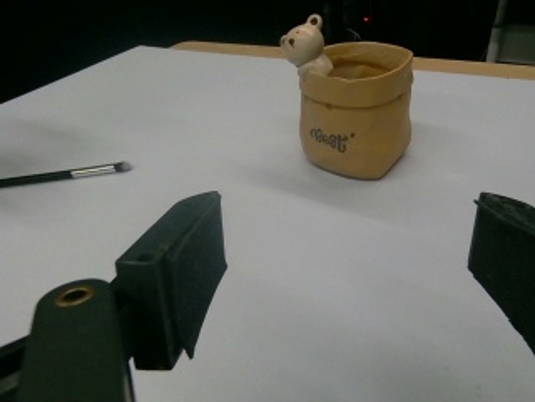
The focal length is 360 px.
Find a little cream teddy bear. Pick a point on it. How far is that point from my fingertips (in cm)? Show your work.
Where the fingertips would meet: pixel (344, 222), depth: about 11.2 cm
Little cream teddy bear: pixel (301, 41), depth: about 22.9 cm
Ahead = object depth - fingertip depth = 22.9 - 11.2 = 11.7 cm
Right of the fingertips: about -1.7 cm
Down from the fingertips: about -10.7 cm
Total distance = sqrt(ahead^2 + right^2 + down^2) = sqrt(11.7^2 + (-1.7)^2 + (-10.7)^2) = 15.9 cm
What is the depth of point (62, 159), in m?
0.350
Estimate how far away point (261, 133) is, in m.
0.343
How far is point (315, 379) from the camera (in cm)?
16.2
